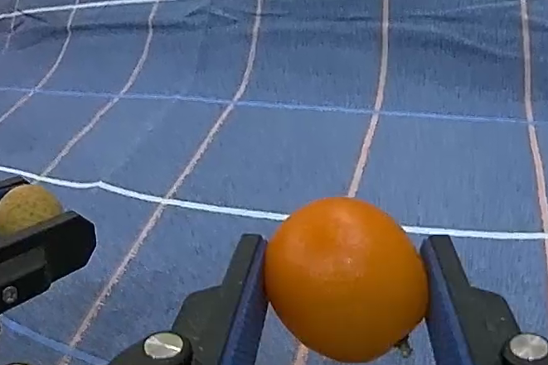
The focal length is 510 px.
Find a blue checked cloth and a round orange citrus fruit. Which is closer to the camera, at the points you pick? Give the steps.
Blue checked cloth: pixel (531, 113), depth ≈ 28.3 cm
Round orange citrus fruit: pixel (346, 278), depth ≈ 10.0 cm
Depths: 10.0 < 28.3
Closer: round orange citrus fruit
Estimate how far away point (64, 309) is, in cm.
18.1
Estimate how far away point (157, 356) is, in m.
0.073
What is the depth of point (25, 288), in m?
0.111
